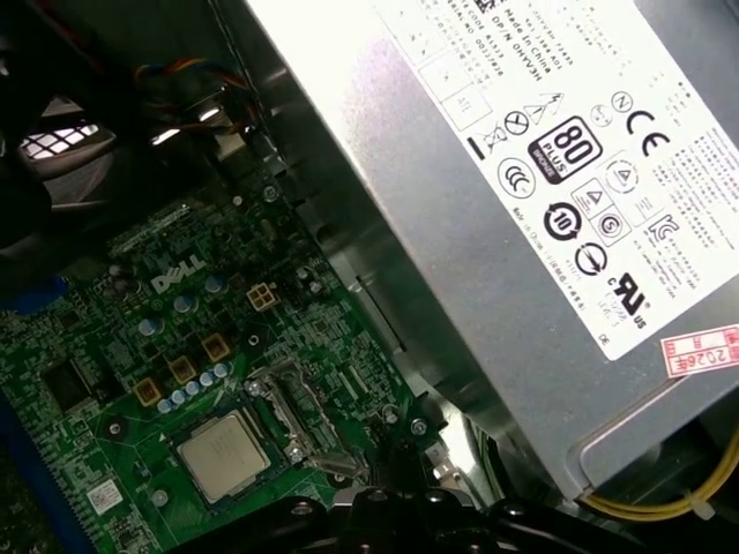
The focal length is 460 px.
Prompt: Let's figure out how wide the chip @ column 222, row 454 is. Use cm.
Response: 3

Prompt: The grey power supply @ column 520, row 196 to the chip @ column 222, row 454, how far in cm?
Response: 18

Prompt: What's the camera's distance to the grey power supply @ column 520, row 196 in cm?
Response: 8

